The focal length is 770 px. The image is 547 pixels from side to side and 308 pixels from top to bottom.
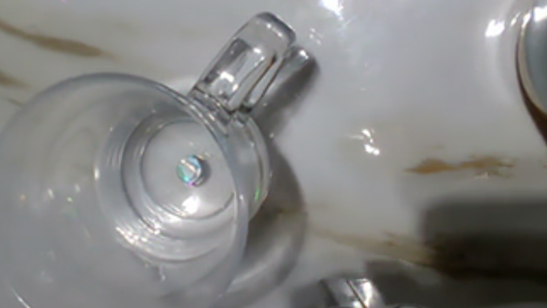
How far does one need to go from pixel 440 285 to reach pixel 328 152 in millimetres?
80

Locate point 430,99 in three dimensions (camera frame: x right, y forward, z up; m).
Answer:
(0.072, 0.358, 0.025)

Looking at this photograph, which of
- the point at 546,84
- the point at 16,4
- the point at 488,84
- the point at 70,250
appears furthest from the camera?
the point at 16,4

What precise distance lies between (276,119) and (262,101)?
0.011 m

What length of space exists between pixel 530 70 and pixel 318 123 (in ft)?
0.327

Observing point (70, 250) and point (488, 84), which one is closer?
point (70, 250)

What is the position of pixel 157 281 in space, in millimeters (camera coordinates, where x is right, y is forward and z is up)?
(-57, 375, -62)

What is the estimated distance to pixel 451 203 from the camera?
0.362 meters

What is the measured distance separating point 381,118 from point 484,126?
0.151ft

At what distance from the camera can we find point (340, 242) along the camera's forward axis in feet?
1.217

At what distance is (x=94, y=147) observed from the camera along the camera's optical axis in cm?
36.6

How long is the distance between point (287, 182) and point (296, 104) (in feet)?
0.124

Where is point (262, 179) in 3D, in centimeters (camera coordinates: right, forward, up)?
(-0.5, 35.9, -1.2)

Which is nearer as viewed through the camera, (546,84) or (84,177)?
(546,84)

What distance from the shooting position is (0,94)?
0.387 meters

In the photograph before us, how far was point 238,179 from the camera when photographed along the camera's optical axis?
0.248 m

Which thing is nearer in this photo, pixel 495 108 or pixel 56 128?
pixel 56 128

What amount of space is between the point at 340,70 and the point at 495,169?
0.083 m

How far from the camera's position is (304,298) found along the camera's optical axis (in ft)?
1.234

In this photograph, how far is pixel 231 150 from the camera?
247 millimetres

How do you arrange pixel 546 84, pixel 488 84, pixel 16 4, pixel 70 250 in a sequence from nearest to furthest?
pixel 546 84
pixel 70 250
pixel 488 84
pixel 16 4

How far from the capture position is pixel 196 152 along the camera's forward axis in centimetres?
37.4

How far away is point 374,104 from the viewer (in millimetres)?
362
